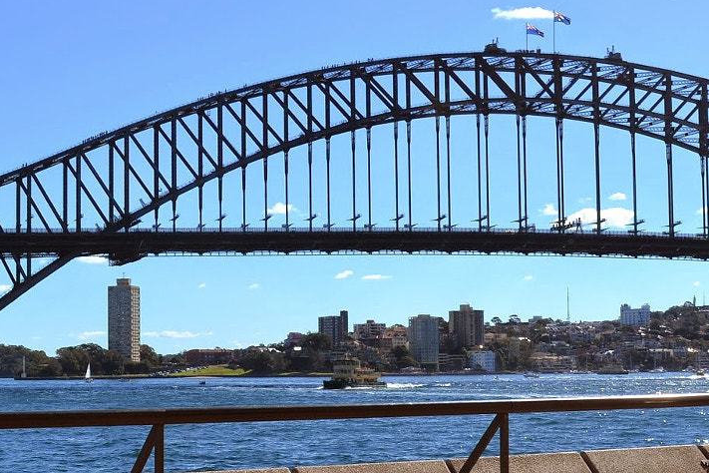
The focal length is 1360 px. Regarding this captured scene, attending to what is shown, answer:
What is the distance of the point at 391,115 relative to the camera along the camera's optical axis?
227 ft

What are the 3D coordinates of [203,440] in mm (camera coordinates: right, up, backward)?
(-3933, -5323, -35138)

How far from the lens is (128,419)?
5.88 meters

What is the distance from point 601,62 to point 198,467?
2042 inches

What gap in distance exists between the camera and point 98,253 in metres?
59.9

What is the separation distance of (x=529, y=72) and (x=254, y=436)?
38448 millimetres

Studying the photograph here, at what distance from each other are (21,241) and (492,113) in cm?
2540

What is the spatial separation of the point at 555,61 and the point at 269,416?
67143 millimetres

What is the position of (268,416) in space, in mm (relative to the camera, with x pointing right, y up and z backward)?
(-390, -818, -6130)

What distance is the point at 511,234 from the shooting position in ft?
199

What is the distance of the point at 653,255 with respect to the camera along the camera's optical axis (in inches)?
2518

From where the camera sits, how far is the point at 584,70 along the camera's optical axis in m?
72.2

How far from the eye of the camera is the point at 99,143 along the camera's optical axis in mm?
70572

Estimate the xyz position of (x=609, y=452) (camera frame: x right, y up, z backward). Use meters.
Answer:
(1.53, -1.30, -8.16)

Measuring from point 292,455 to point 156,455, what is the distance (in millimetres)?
21321

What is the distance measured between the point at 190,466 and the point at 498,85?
164ft

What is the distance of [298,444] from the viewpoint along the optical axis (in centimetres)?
3172

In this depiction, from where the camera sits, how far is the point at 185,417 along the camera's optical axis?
5976mm

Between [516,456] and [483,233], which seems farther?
[483,233]
